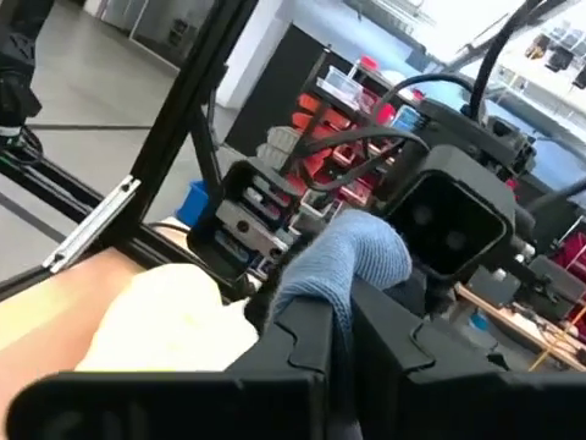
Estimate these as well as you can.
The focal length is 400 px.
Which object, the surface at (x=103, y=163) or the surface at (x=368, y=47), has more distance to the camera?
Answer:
surface at (x=368, y=47)
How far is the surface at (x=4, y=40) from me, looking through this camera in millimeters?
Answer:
499
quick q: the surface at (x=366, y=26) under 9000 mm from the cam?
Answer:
Yes.
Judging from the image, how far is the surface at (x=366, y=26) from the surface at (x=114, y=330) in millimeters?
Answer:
4970
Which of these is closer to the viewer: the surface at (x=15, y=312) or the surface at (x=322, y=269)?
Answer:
surface at (x=322, y=269)
